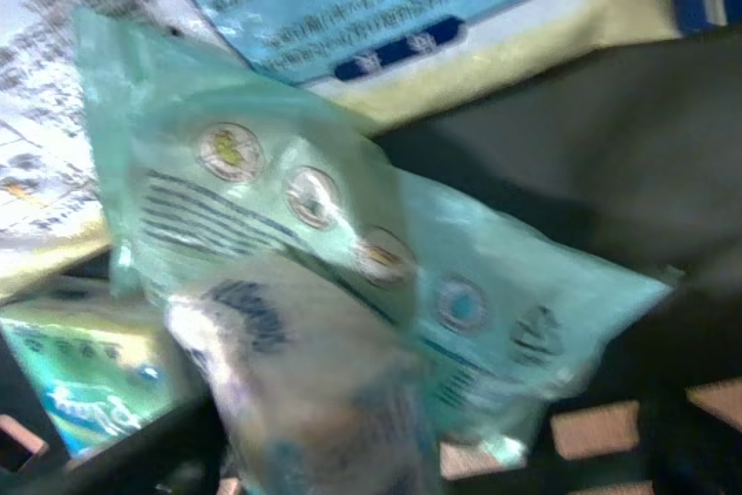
end effector centering move for the turquoise Kleenex pack near x=241, y=169: Left: 0.039 m, up: 0.047 m
